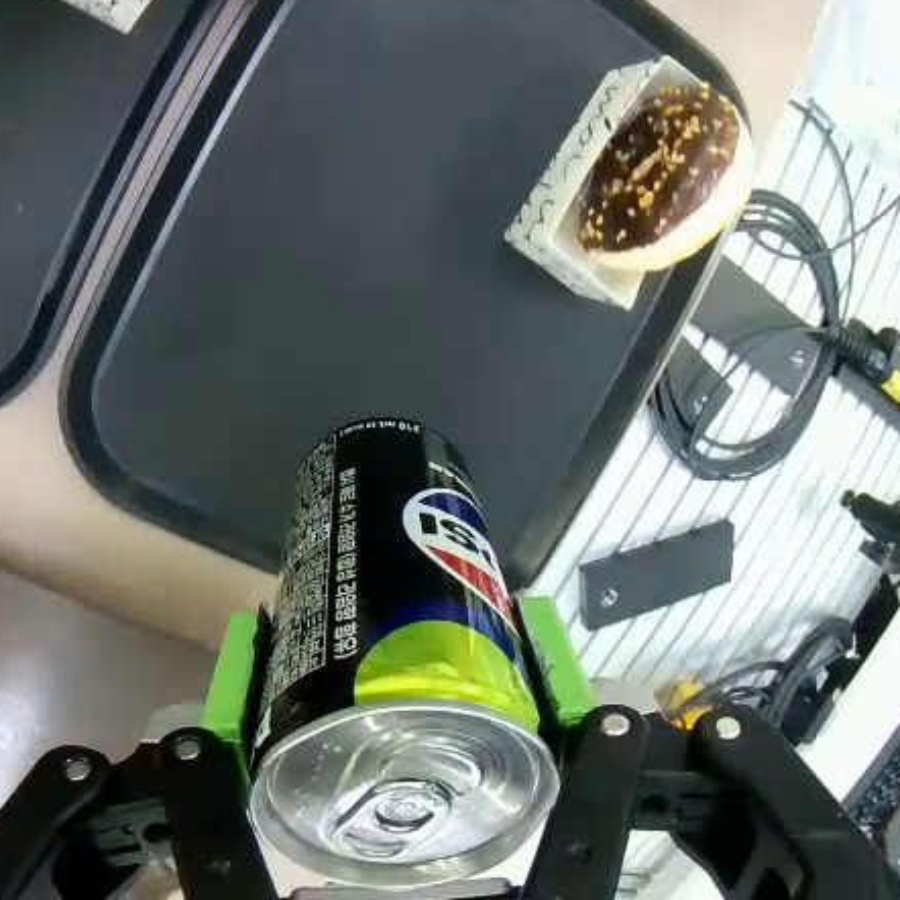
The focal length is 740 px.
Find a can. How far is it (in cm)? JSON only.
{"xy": [404, 768], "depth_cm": 10.1}
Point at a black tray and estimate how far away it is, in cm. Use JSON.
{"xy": [316, 277], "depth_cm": 33.4}
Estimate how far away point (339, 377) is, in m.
0.349
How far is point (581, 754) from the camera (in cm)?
9.4
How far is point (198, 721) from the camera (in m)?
0.109
